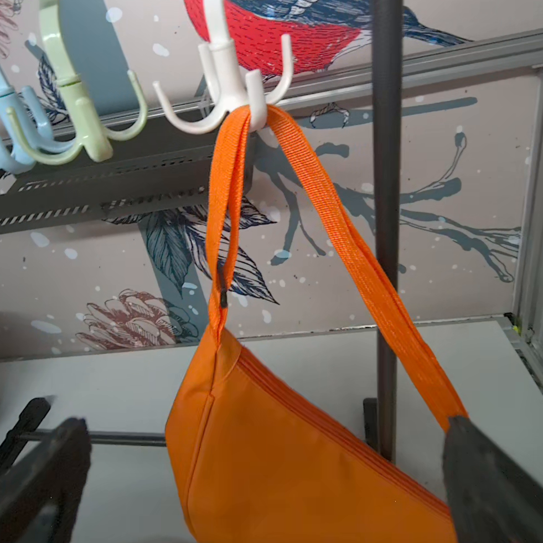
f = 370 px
If the image is cropped to the columns between its right edge and the white hook at (x=236, y=89)'s center, is the orange strap at (x=391, y=315)'s center inside the crop?
(a) yes (b) no
Answer:
(a) yes
Select false or true: in the wrist camera view, the gripper is to the right of the orange strap at (x=391, y=315).
(a) true (b) false
Answer:
(b) false
